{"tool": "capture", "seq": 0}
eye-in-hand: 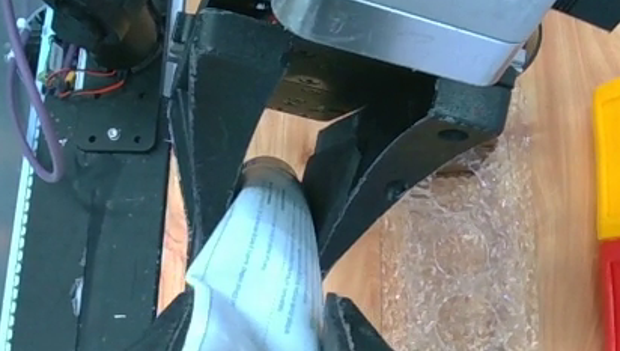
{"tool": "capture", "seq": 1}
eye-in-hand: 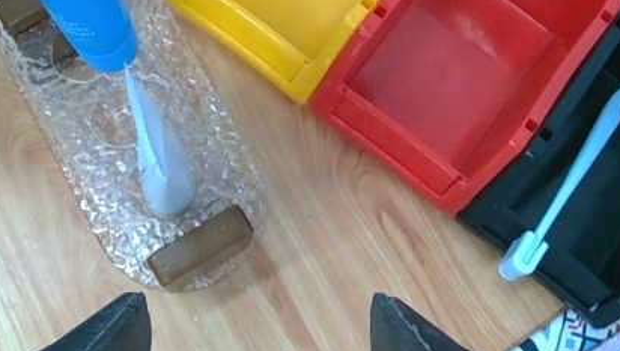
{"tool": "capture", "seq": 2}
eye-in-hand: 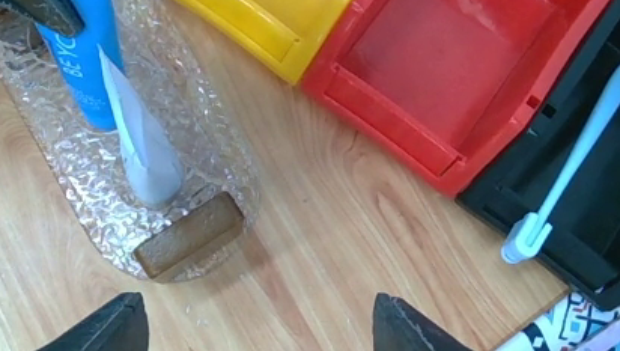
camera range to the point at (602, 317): 17.0 in.
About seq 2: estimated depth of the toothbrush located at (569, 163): 16.4 in.
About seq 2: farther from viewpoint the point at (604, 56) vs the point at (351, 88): The point at (604, 56).
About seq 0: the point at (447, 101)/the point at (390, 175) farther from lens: The point at (390, 175).
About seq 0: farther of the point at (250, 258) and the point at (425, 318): The point at (425, 318).
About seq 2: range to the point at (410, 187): 17.3 in.
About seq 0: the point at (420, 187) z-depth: 20.6 in.
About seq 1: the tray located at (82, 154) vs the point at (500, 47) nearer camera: The tray located at (82, 154).
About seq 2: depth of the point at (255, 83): 17.3 in.
